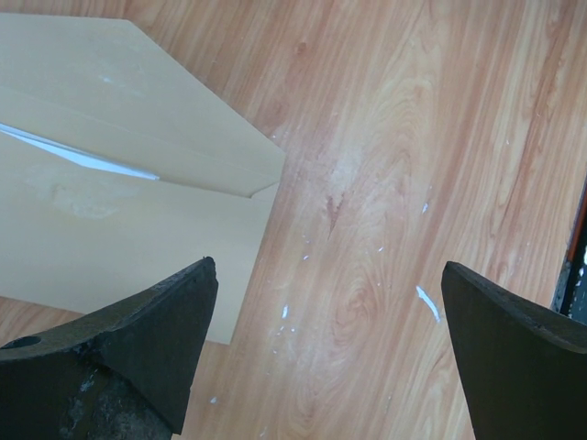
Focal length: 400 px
Between the point at (516, 96) and the letter at (74, 152), the one more in the foreground is the letter at (74, 152).
The 3D distance between the point at (278, 126) and the letter at (74, 152) comes to 12 centimeters.
Measured in 3D, the distance from the point at (292, 327) to the point at (516, 96) is 25 centimeters.
The point at (361, 336) lies at roughly 27 centimeters from the camera.
The distance from the camera to the point at (323, 99) is 27 centimeters.
In the real scene, the point at (323, 99) and the point at (375, 239) are separated by 10 centimeters, point to point.
The point at (375, 239) appears at a camera distance of 28 centimeters.
From the lens, the point at (292, 327) is about 26 centimeters away.
